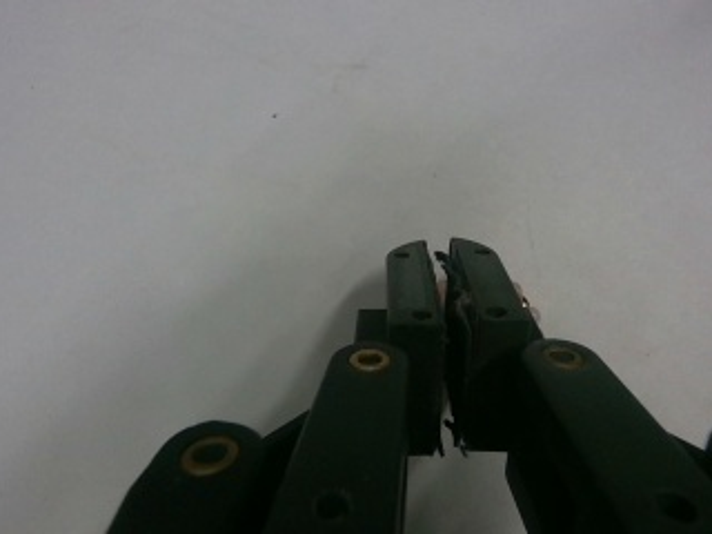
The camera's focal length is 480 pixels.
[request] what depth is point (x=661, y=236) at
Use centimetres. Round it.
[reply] 11 centimetres.
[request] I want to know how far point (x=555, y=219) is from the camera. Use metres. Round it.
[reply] 0.12 metres.
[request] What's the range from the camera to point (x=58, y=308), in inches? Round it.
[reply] 5 inches.
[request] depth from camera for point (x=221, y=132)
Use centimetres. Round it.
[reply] 14 centimetres.
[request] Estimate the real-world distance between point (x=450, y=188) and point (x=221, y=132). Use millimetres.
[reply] 65 millimetres.
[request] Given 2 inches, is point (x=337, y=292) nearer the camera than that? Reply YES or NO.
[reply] NO.
